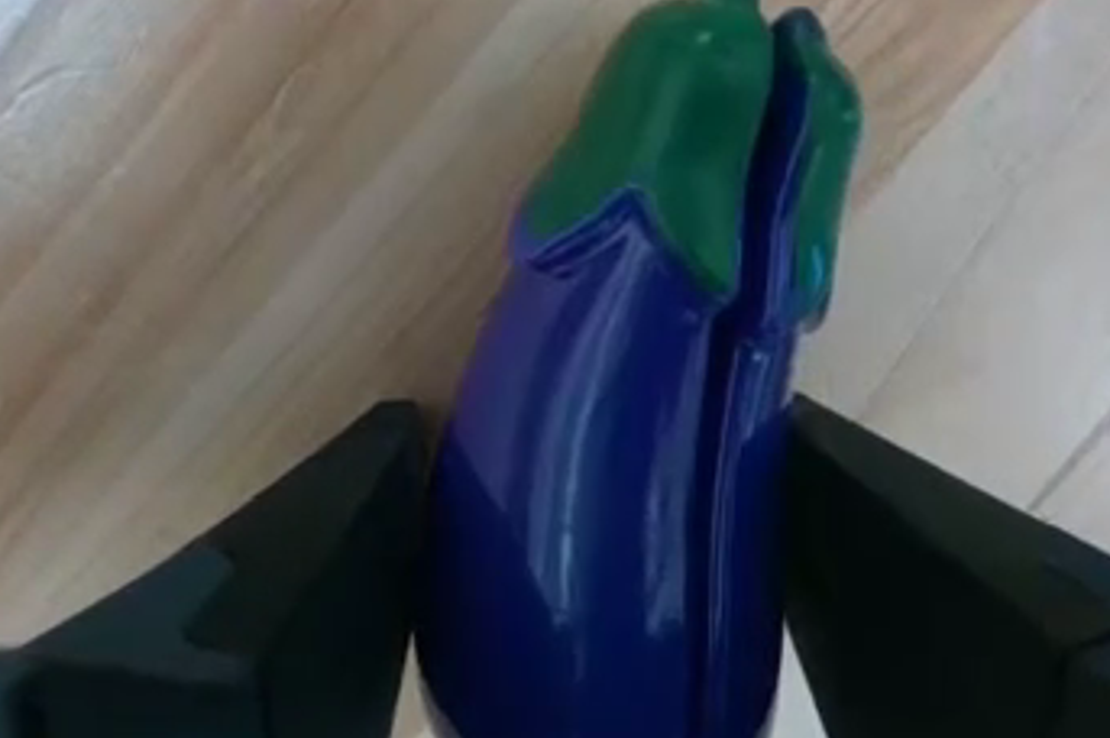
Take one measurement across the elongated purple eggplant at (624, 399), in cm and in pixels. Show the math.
Physical size ≈ 2.6 cm
Edges: (465, 376), (779, 423)
Size in pixels = √((779 - 465)² + (423 - 376)²) = 317 px
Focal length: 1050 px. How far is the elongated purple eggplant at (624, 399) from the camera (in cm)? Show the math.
Depth = focal length · physical size / size in pixels = 1050 · 2.6 / 317 = 8.6 cm
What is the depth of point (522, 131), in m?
0.099
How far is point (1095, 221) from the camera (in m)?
0.114
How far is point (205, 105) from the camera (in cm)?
9.3
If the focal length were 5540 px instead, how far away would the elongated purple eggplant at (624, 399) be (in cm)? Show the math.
Depth = focal length · physical size / size in pixels = 5540 · 2.6 / 317 = 45.4 cm
